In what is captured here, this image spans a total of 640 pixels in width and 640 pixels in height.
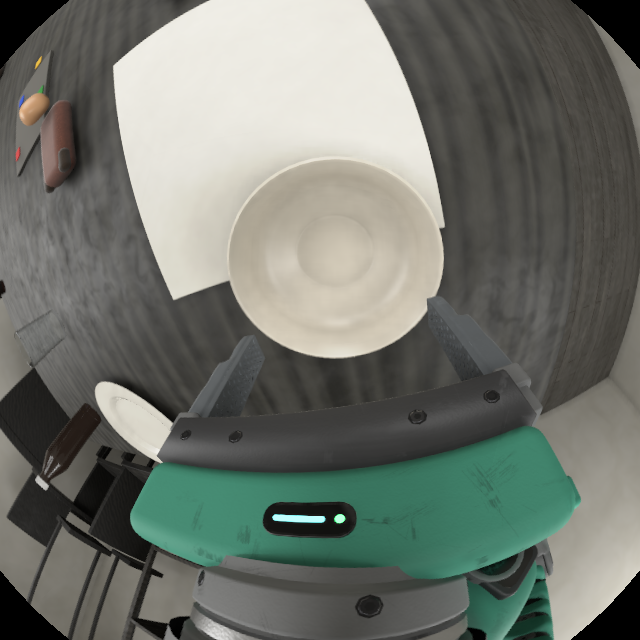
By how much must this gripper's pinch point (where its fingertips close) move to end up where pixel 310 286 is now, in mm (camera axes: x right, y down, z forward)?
(-21, -36, 58)

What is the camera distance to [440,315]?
0.12m

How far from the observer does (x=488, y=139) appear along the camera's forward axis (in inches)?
5.52

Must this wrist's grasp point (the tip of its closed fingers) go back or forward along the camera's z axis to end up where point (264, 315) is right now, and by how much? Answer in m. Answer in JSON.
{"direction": "forward", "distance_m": 0.039}

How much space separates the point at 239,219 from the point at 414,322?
0.14 meters

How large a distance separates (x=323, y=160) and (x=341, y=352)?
5.64 inches

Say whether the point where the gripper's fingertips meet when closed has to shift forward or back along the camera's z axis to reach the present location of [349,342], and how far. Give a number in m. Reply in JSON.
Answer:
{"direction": "forward", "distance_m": 0.052}

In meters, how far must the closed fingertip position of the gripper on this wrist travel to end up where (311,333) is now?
0.06

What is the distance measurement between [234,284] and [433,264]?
0.464 ft

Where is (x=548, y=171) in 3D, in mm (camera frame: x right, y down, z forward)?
(236, -153, 139)

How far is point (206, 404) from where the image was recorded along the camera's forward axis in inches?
3.93

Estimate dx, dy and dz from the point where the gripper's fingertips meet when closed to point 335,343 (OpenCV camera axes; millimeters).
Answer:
(0, 13, 53)

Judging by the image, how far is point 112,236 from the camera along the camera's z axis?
20.4 centimetres

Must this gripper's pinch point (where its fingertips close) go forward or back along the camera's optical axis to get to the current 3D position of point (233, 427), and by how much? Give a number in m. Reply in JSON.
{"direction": "back", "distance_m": 0.085}

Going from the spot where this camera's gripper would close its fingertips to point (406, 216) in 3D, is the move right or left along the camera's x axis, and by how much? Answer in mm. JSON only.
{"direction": "right", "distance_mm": 49}

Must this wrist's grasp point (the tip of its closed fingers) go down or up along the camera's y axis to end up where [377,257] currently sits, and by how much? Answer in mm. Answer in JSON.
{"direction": "up", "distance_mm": 58}

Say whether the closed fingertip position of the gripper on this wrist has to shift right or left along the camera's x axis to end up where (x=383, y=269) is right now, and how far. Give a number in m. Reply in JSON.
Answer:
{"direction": "right", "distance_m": 0.040}

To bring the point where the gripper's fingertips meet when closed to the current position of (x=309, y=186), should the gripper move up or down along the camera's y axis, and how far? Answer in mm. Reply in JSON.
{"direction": "up", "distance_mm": 100}

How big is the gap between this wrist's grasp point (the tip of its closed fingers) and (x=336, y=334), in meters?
0.06

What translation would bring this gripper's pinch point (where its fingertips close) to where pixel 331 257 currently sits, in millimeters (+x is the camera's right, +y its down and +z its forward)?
(-3, -58, 45)
